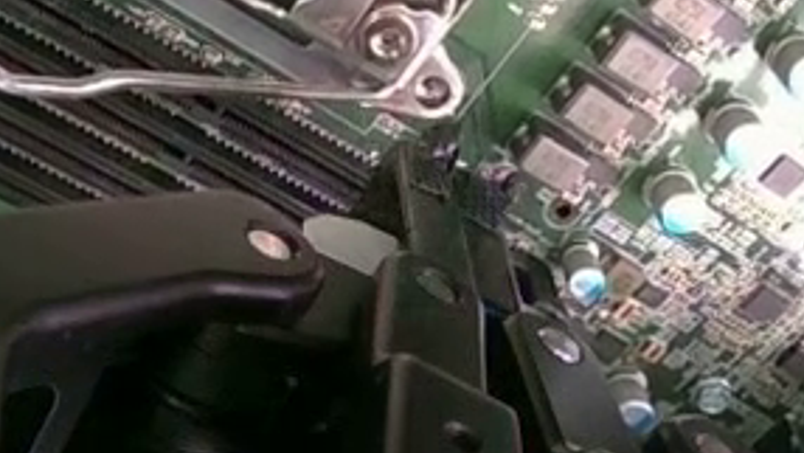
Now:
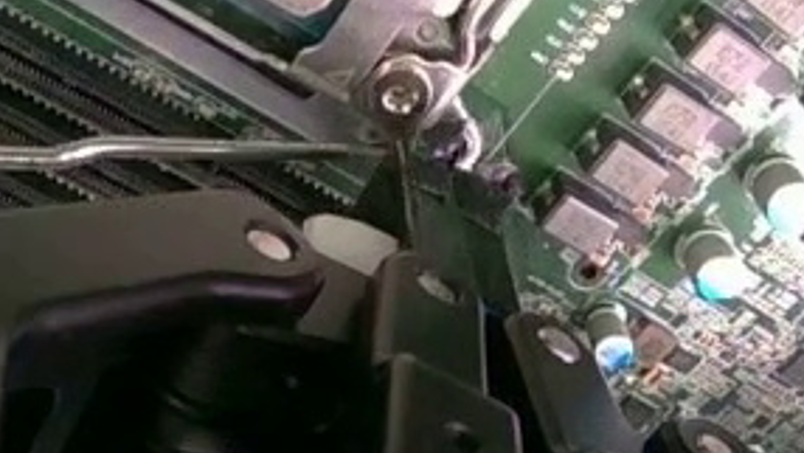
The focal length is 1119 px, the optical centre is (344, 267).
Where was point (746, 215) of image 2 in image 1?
[707, 157]
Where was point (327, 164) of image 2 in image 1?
[321, 108]
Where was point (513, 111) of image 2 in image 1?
[491, 58]
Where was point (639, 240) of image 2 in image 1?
[609, 180]
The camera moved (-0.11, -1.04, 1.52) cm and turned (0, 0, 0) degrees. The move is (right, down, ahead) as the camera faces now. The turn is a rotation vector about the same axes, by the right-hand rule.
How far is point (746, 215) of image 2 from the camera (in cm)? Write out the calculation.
In image 1: (707, 157)
Lens distortion: small
With the camera's turn undone = (707, 157) rotated by (0, 0, 0) degrees = (707, 157)
Shift in y = 157 - 215 = -58 px
Pixels from centre = 157 - 267 = -110 px
Depth = (focal length * move down - pixels from centre * move ahead) / shift = (1119 * (-1.04) - (-110) * 1.52) / (-58) = (-1163.76 - (-167.2)) / (-58) = -996.56 / (-58) = 17.2 cm
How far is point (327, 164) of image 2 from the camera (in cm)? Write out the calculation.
In image 1: (321, 108)
Lens distortion: small
With the camera's turn undone = (321, 108) rotated by (0, 0, 0) degrees = (321, 108)
Shift in y = 108 - 164 = -56 px
Pixels from centre = 108 - 267 = -159 px
Depth = (focal length * move down - pixels from centre * move ahead) / shift = (1119 * (-1.04) - (-159) * 1.52) / (-56) = (-1163.76 - (-241.68)) / (-56) = -922.08 / (-56) = 16.5 cm
